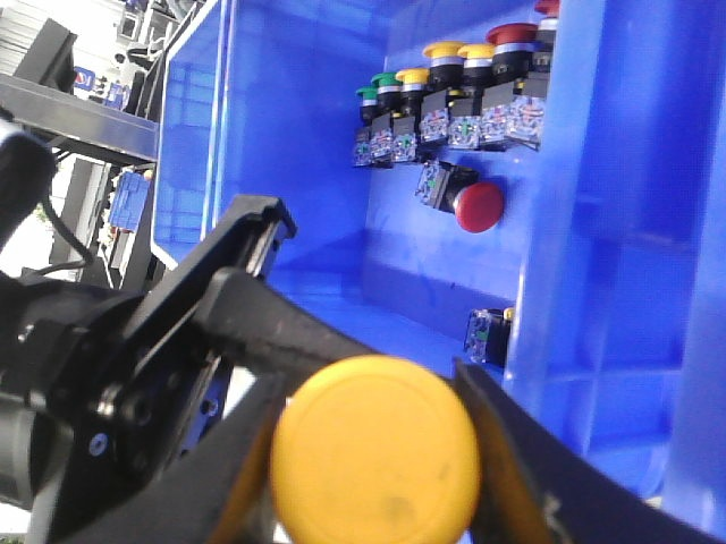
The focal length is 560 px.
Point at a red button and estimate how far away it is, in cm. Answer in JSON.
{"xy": [480, 203], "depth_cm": 40.7}
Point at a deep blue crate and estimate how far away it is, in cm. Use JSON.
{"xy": [593, 248], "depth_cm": 16.5}
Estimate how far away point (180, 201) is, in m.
0.960
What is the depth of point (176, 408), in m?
0.162
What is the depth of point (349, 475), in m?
0.089
